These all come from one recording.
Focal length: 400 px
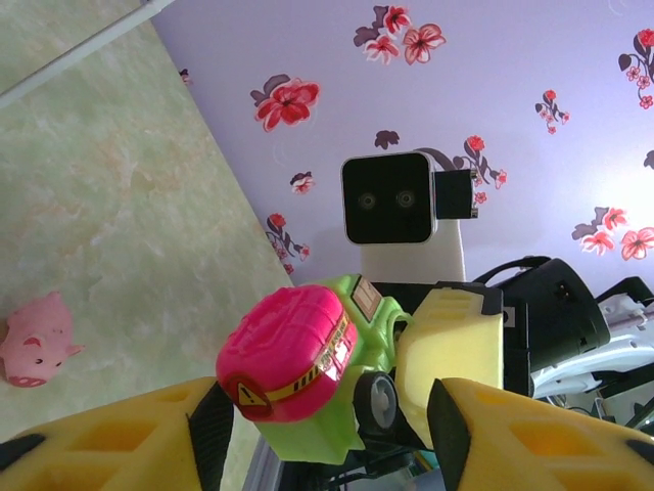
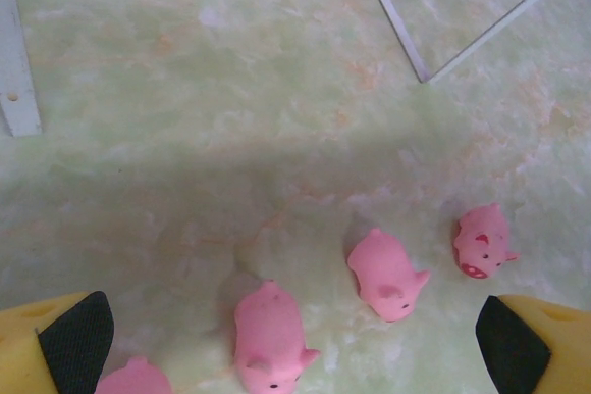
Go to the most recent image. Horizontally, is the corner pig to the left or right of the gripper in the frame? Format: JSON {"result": "right"}
